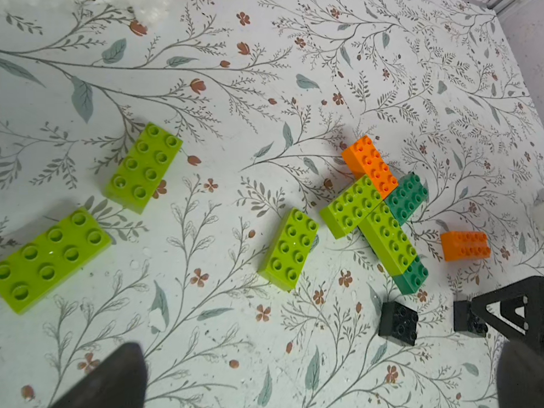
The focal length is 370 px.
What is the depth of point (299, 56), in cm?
45.5
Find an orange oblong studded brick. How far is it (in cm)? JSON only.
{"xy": [464, 245], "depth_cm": 45.9}
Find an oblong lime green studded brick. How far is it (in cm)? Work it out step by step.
Position in the image: (73, 243)
Edges: (34, 240), (64, 279)
Apparent size = √((64 - 34)² + (279 - 240)²) = 49 px
Actual size ≈ 3.1 cm
Depth = focal length · actual size / apparent size = 370 · 3.1 / 49 = 23.4 cm
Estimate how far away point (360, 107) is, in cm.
47.7
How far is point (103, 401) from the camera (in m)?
0.08
